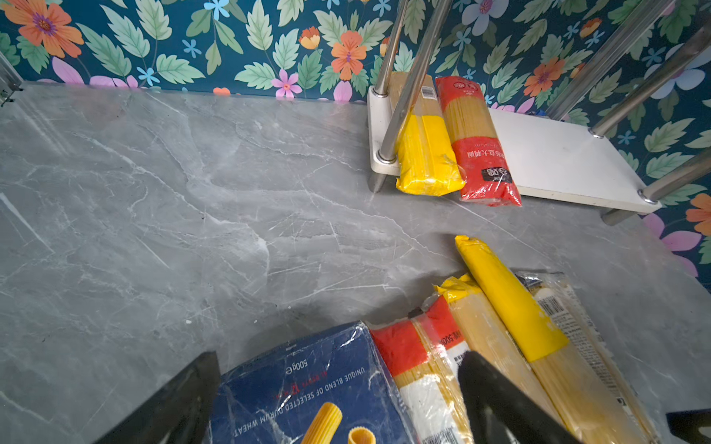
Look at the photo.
Prompt: How far is the yellow spaghetti bag at (x=430, y=176) displaced sideways from the gripper fingers? [cm] Round it. Answer in a sentence.
Response: Measured sideways from the fingers, the position of the yellow spaghetti bag at (x=430, y=176) is 11 cm right.

Prompt: I need the approach-axis distance from the fingertips to the yellow spaghetti bag at (x=430, y=176). [cm] Round it. Answer in a sentence.
Response: The along-axis distance from the fingertips to the yellow spaghetti bag at (x=430, y=176) works out to 24 cm.

